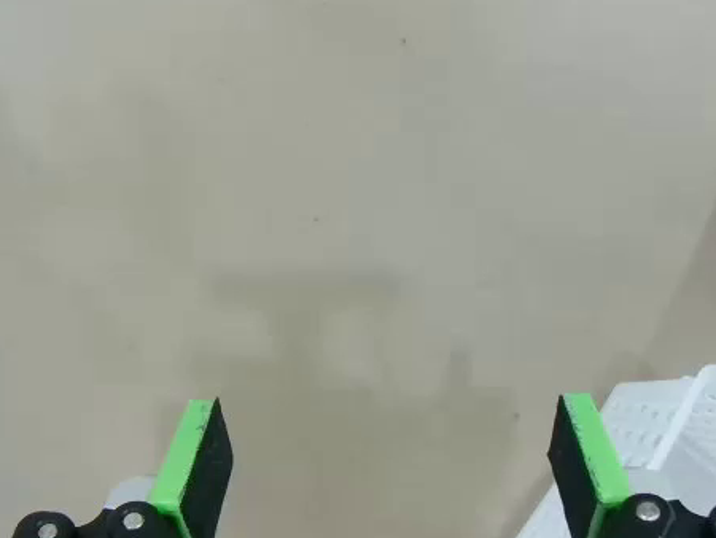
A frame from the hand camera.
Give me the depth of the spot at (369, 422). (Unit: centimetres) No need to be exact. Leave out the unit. 25
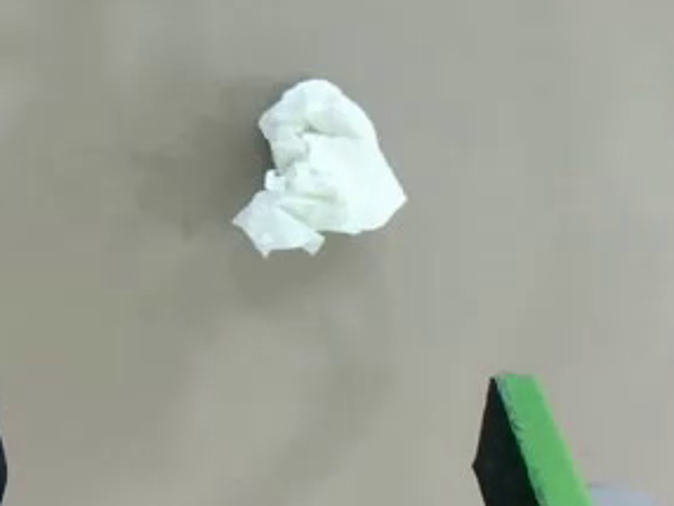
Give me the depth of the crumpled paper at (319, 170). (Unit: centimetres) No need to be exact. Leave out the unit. 26
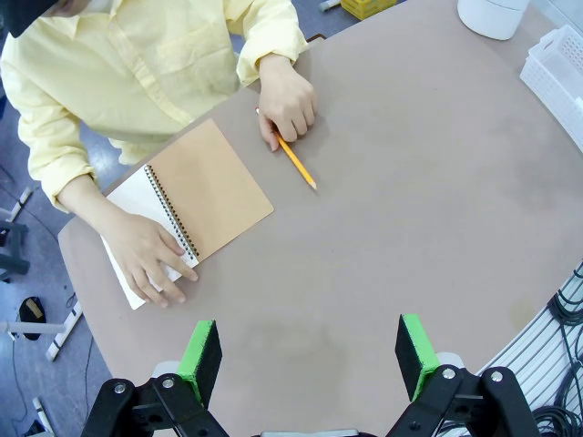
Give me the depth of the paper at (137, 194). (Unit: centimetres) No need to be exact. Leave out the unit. 53
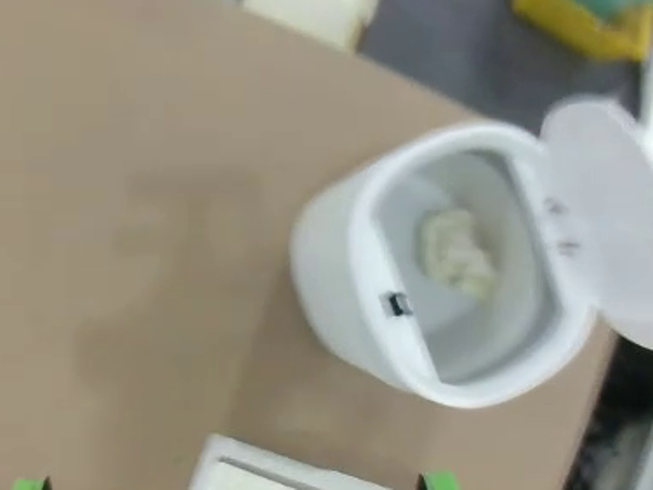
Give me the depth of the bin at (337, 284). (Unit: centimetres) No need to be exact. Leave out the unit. 32
